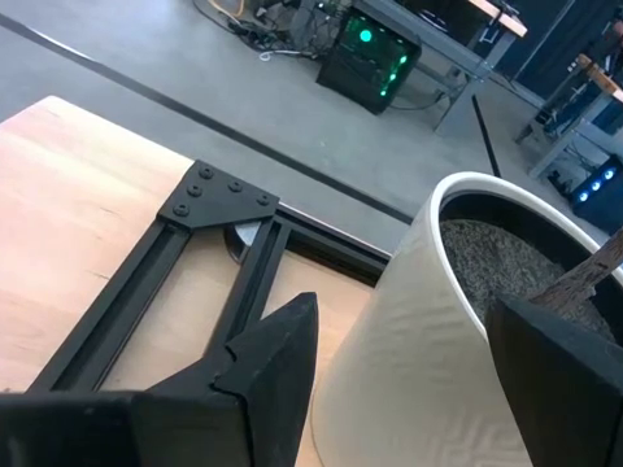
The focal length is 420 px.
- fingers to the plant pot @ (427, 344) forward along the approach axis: 2 cm
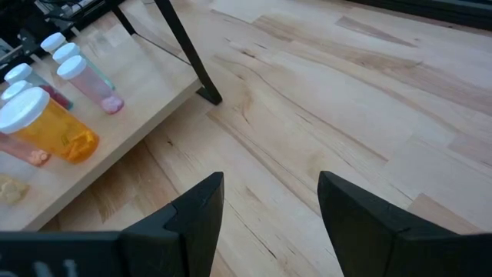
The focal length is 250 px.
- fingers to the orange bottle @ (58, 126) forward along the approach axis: 12 cm
